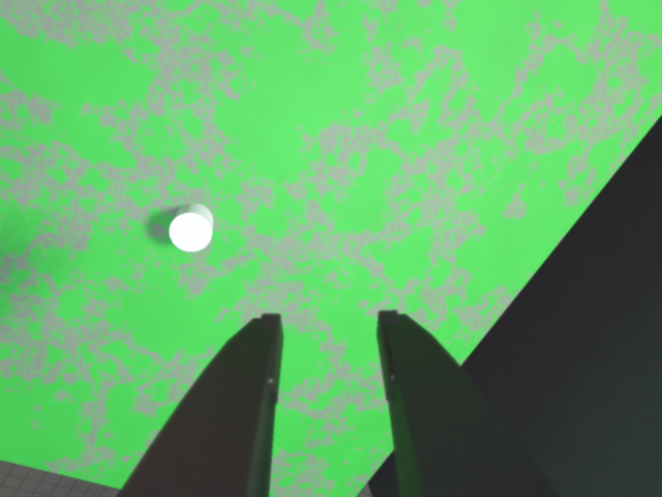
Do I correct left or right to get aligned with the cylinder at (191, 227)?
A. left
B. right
A
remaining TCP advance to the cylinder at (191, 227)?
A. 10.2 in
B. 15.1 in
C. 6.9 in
C
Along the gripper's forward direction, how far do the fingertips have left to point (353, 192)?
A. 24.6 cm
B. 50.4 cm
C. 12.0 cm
A
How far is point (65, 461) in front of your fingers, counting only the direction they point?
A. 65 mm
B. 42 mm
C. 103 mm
C
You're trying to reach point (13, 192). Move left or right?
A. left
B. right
A
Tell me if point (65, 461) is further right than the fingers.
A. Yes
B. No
B
